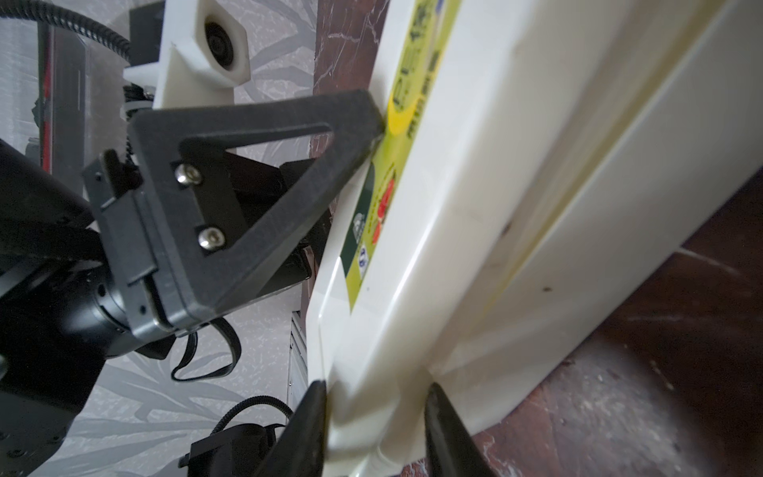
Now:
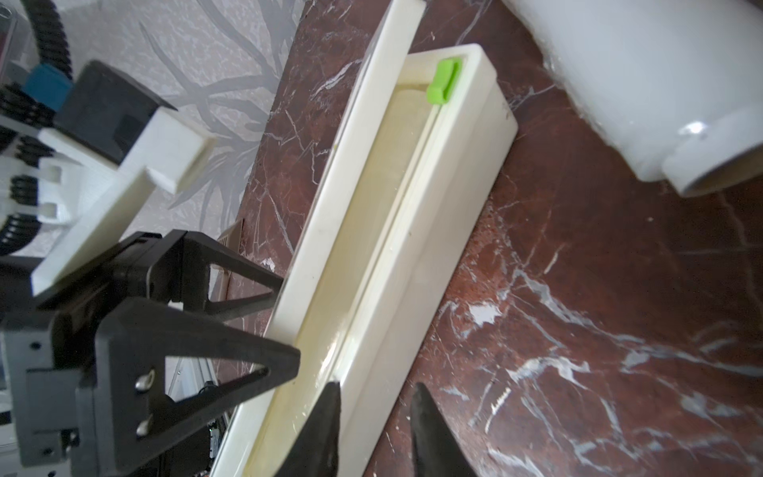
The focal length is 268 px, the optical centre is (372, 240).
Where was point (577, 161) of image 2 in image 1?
out of view
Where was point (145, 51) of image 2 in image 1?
hidden
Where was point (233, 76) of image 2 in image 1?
[270, 43]
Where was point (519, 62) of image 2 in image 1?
out of view
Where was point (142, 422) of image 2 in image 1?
moved
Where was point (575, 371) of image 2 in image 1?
out of view
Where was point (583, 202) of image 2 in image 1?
out of view
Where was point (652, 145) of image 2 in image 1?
out of view
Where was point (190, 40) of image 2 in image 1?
hidden
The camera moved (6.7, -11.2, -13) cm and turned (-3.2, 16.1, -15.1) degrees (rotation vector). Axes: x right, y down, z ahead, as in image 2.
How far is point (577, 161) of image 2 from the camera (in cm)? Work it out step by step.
Same point in image 1: out of view, so can't triangulate
Depth ≈ 16.6 cm
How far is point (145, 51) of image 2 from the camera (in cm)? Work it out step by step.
Same point in image 1: hidden, so can't triangulate
Depth ≈ 47.0 cm
